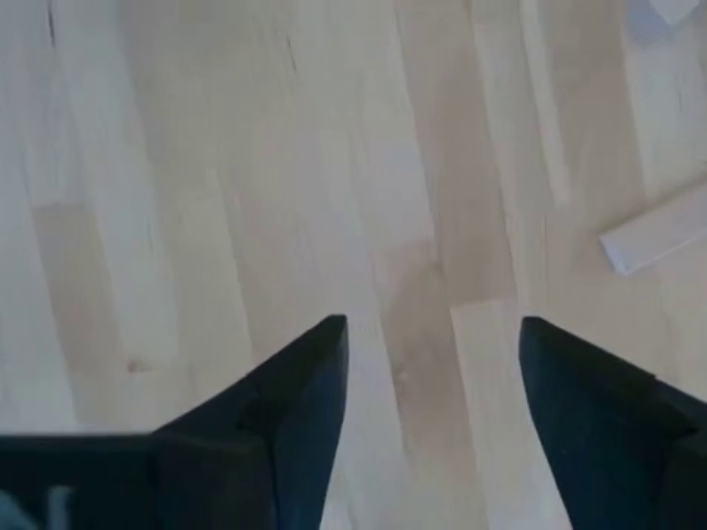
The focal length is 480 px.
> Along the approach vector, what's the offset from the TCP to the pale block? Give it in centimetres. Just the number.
21.0
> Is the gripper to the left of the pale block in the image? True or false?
True.
